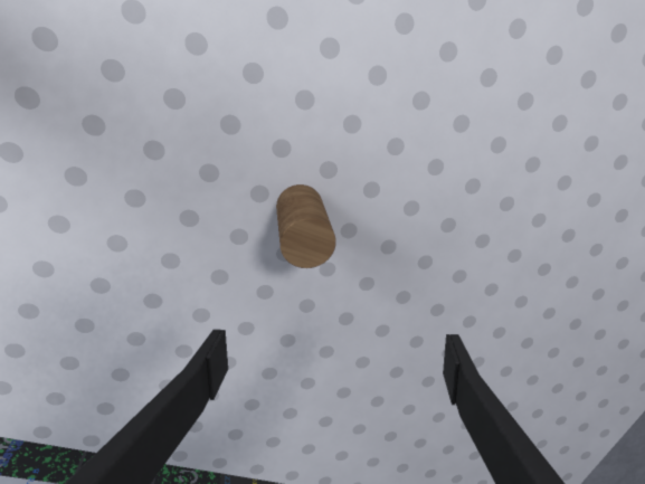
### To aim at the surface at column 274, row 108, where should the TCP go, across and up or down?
left 5 cm, up 9 cm

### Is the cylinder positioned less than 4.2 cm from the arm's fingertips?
no

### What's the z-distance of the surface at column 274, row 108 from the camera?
30 cm

